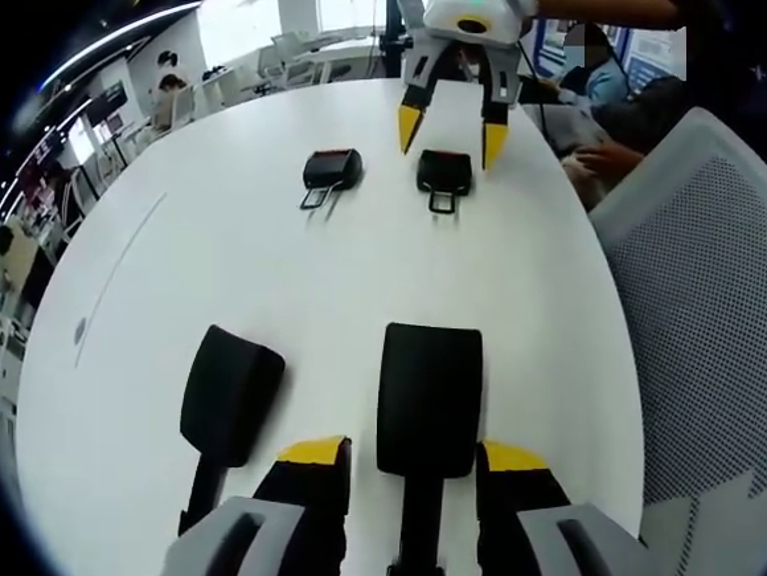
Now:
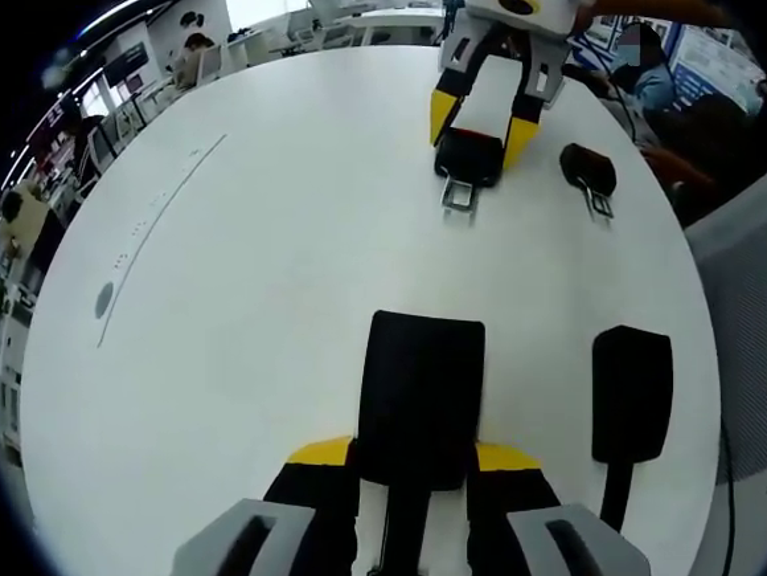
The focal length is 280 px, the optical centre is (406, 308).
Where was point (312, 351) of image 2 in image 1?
[185, 358]
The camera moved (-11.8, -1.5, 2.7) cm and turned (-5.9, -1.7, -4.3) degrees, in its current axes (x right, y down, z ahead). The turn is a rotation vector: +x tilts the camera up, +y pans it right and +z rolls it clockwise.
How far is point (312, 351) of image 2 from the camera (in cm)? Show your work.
Match in image 1: (185, 358)
Lens distortion: too large to triangulate
Depth ≈ 14.8 cm
